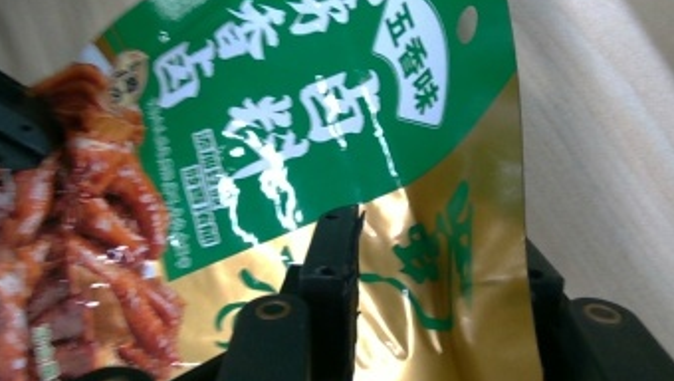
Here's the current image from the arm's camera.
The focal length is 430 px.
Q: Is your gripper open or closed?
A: It looks open.
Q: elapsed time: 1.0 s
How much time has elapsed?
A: The elapsed time is 1.0 s.
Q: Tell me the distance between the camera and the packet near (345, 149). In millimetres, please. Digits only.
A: 125
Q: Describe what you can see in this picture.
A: A shiny green and gold food packet with Chinese writing and a picture of reddish-brown meat lies on a pale surface, with black gripper parts in front of it.
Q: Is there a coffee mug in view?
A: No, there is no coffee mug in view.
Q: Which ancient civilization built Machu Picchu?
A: Machu Picchu was built by the Inca.
